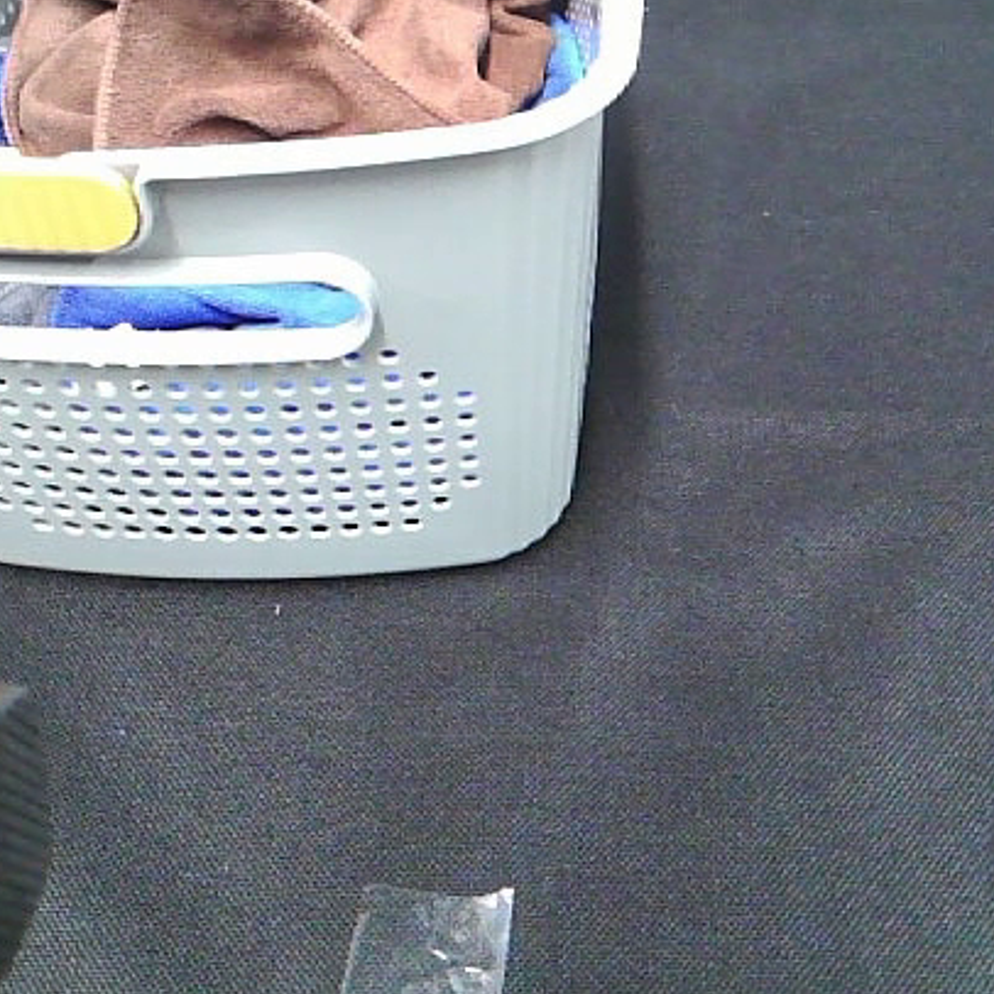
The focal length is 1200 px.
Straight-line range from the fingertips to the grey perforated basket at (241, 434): 10.0 inches.
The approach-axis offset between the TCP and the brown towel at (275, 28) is 14.8 inches.
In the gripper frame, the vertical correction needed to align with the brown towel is 2.4 inches up.
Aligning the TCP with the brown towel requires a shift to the left.
